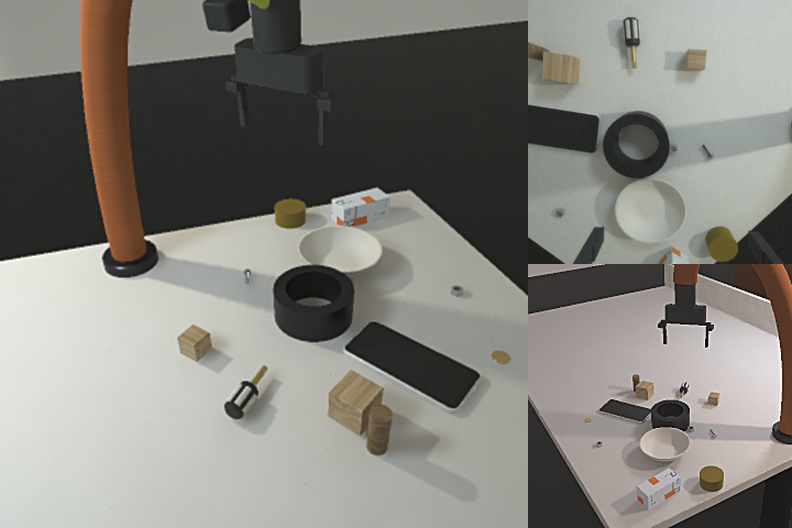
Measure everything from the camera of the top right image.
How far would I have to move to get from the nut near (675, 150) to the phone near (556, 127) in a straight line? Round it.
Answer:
22 cm
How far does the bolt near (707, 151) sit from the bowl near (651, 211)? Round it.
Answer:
16 cm
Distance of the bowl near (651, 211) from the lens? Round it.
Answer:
42 cm
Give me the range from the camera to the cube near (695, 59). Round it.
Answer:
34 cm
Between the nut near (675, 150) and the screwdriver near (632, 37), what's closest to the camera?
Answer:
The screwdriver
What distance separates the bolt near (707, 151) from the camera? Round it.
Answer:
40 cm
